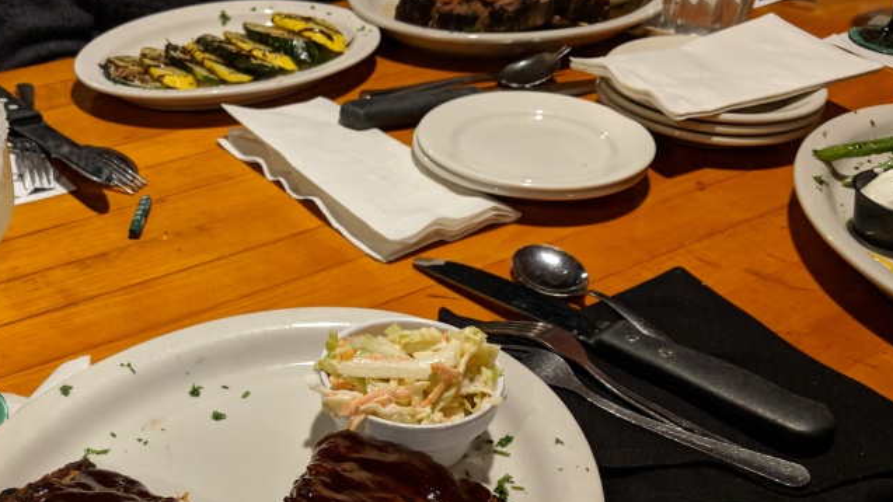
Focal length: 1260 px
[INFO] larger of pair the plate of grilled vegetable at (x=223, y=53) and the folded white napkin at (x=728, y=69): The plate of grilled vegetable
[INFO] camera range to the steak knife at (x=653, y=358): 562 millimetres
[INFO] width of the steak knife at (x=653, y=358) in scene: 19 millimetres
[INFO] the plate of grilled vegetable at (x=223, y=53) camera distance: 875 millimetres
